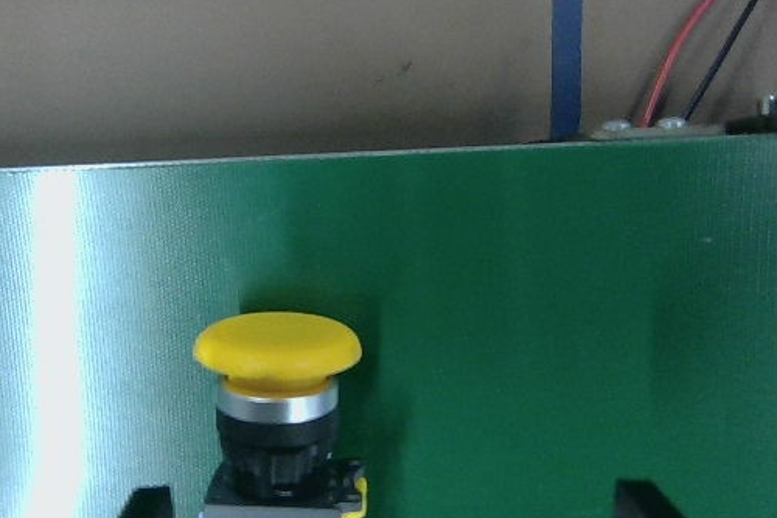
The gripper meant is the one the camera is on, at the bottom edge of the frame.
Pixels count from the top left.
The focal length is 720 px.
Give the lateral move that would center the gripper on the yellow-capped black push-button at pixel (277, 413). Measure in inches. left by 1.0 in
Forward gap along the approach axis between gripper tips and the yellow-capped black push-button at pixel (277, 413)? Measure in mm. 8 mm
